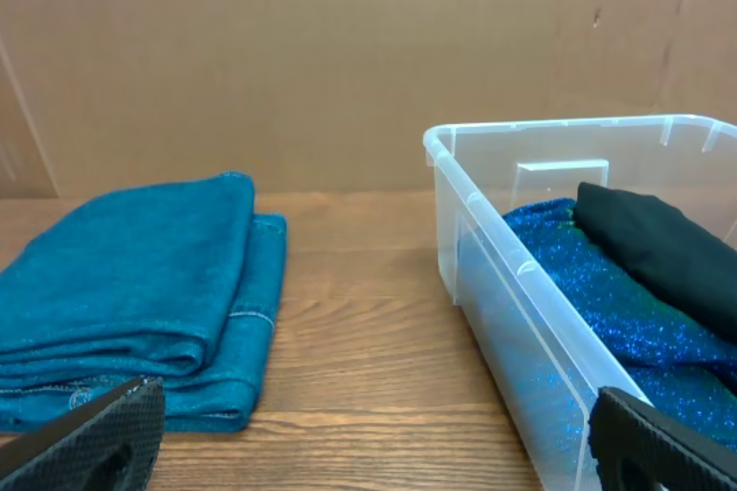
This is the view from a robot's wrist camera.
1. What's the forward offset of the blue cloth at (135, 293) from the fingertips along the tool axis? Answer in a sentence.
Along the tool axis, the blue cloth at (135, 293) sits beyond the tool tip by 207 millimeters.
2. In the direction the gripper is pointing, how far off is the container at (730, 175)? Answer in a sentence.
The along-axis distance from the fingertips to the container at (730, 175) works out to 300 millimeters.
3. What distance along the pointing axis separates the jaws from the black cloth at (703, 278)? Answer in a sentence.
Depth-wise, along the approach, the black cloth at (703, 278) lies in front of the fingers by 176 millimeters.
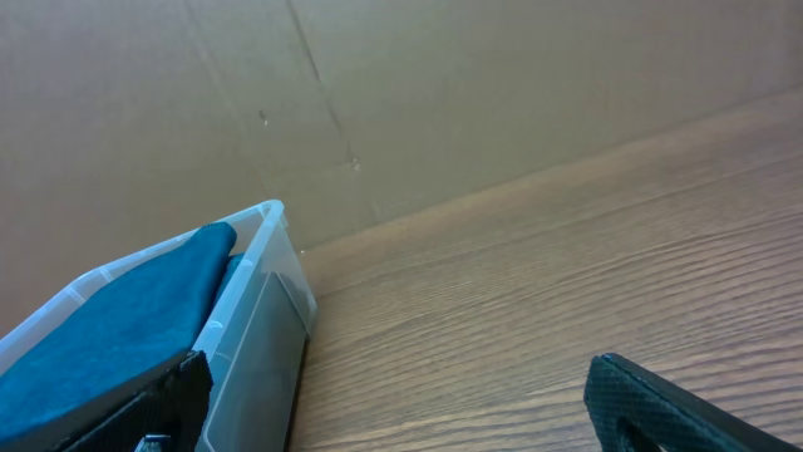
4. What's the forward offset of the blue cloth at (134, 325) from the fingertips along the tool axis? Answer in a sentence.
Along the tool axis, the blue cloth at (134, 325) sits beyond the tool tip by 209 millimeters.
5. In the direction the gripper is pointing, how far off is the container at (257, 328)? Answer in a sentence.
The along-axis distance from the fingertips to the container at (257, 328) works out to 189 millimeters.
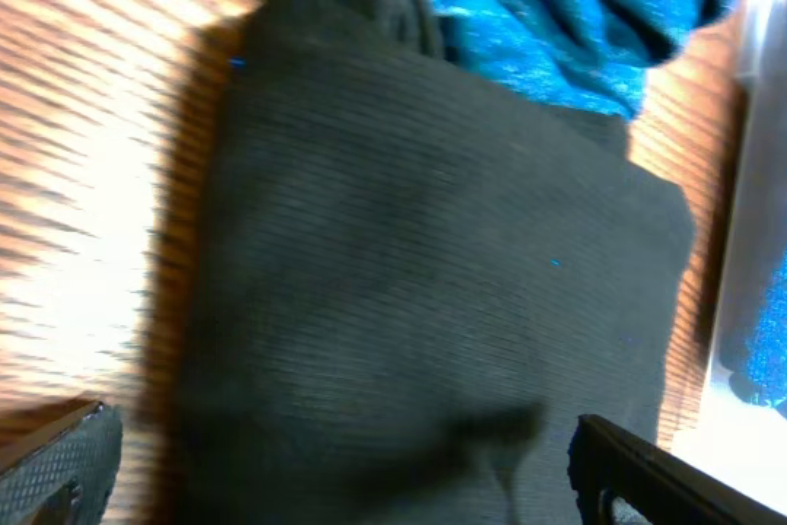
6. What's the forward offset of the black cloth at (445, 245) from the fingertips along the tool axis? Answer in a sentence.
Along the tool axis, the black cloth at (445, 245) sits beyond the tool tip by 17 millimeters.
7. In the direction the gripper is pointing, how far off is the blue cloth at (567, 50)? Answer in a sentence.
The along-axis distance from the fingertips to the blue cloth at (567, 50) works out to 63 millimeters.
